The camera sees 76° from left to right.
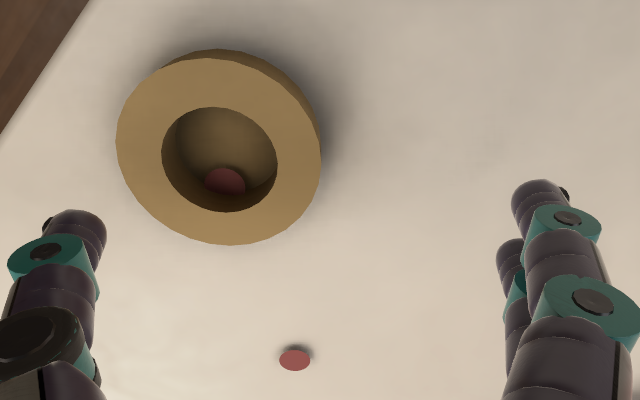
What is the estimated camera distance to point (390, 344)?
211 mm

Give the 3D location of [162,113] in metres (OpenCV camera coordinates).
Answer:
(-0.051, -0.028, 0.133)

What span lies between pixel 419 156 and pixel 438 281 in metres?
0.065

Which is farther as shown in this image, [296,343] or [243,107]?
[296,343]

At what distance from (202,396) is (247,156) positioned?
0.151 meters

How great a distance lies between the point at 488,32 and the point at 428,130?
1.47 inches

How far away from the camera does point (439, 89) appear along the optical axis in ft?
0.478

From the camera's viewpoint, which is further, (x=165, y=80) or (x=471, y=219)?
(x=471, y=219)

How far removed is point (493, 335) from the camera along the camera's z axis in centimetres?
20.8

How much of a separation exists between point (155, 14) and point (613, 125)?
16.6 cm

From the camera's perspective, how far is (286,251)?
0.593ft

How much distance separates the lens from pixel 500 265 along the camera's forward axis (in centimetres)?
11.8

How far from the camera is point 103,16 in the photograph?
0.438ft

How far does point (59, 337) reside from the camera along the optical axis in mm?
73

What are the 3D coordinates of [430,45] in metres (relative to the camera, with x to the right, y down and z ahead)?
(0.037, -0.052, 0.138)

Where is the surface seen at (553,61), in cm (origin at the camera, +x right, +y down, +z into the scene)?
(8.0, -4.7, 14.1)

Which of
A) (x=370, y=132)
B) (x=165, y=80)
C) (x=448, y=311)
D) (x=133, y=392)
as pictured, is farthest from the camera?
(x=133, y=392)

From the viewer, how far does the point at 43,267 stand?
9.0cm

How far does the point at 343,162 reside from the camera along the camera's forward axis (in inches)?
6.28

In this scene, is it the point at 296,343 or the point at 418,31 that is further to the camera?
the point at 296,343

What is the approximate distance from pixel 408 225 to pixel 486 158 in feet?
0.134

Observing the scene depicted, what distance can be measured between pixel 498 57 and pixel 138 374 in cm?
22.8

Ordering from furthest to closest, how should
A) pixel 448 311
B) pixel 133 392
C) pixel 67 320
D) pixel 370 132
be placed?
pixel 133 392 > pixel 448 311 > pixel 370 132 > pixel 67 320
